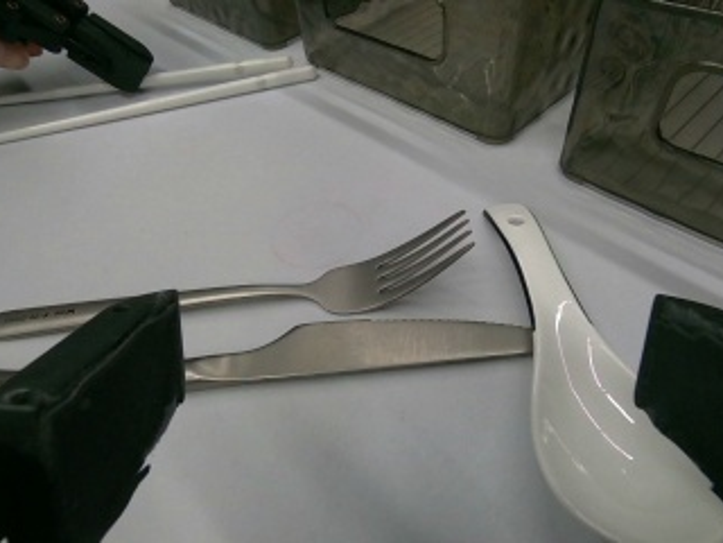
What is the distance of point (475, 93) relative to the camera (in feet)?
0.728

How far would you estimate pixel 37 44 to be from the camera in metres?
0.263

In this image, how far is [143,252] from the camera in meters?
0.212

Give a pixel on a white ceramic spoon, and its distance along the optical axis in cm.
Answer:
[579, 417], 13.5 cm

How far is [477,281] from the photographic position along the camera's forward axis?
0.182 meters

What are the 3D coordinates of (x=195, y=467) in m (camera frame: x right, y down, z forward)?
(-0.051, 0.060, 0.148)

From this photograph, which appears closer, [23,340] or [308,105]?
[23,340]

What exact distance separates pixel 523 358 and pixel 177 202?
169 millimetres

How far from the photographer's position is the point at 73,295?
20.0 centimetres

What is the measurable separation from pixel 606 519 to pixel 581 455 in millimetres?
16

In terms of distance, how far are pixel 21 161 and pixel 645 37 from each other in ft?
0.995

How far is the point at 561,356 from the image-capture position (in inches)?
5.74

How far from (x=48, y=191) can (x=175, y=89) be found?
103 millimetres

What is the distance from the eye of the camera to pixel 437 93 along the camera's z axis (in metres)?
0.235

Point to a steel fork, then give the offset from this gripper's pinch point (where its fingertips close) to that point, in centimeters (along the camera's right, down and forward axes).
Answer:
(355, 281), offset (-1.0, -0.5, 7.3)

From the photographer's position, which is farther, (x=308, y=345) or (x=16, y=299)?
(x=16, y=299)

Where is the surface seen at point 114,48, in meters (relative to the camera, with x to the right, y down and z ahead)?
(-0.142, -0.127, 0.278)

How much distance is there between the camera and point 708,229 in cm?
18.1

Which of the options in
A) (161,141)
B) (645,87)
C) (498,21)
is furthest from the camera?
(161,141)
